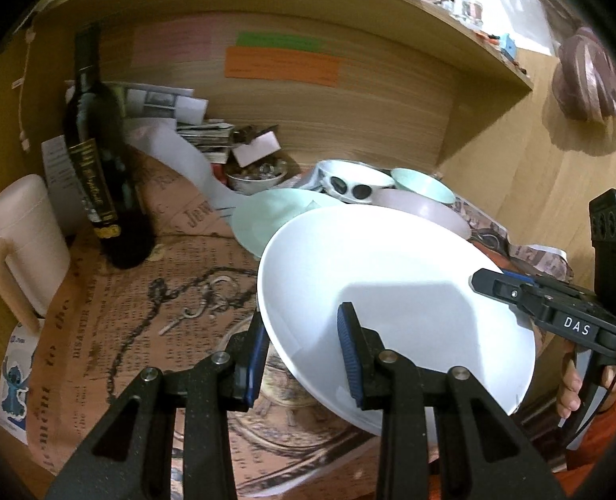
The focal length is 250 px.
How far does the spot at [465, 335] lie from the point of view of this shot? Reply in plain English. Answer: 13.8 centimeters.
Could you check which is nearer to the camera, the spot at [187, 294] or the spot at [282, 410]? Reply in plain English. Answer: I'd say the spot at [282, 410].
I want to know how far the spot at [274, 106] is from the camera. Reply in plain English. Answer: 38.7 centimeters or so.
